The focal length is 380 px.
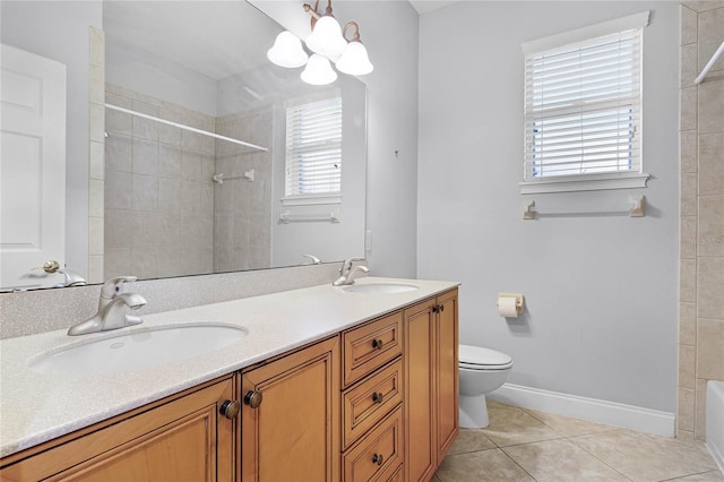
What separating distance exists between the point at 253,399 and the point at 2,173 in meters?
0.72

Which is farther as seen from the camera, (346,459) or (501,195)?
(501,195)

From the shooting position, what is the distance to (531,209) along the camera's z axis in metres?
2.47

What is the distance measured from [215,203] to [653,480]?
224cm

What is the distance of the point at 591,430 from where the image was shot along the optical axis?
2205 mm

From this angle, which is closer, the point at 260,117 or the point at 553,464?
the point at 260,117

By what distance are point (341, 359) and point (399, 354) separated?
14.6 inches

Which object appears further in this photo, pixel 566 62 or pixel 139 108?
pixel 566 62

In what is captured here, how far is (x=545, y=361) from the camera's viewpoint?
96.4 inches

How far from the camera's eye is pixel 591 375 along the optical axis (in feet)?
7.64

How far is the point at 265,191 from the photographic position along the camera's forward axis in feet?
5.12

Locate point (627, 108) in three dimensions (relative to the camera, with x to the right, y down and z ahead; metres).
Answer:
(1.54, -0.77, 2.24)

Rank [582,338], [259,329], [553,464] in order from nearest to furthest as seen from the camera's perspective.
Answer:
[259,329], [553,464], [582,338]

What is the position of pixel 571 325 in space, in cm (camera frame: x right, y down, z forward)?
(130, 52, 238)

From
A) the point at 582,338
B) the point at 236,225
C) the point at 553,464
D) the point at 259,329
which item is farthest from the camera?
the point at 582,338

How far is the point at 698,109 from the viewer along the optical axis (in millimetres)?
2059

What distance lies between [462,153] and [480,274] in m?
0.86

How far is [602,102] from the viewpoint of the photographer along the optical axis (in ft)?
7.53

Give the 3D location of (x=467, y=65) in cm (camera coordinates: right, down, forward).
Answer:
(74, -124, 271)

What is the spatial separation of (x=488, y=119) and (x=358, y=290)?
5.07 feet

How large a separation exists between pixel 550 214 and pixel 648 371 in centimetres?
104

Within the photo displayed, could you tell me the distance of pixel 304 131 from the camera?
180cm

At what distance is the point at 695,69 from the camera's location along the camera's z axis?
2070 mm
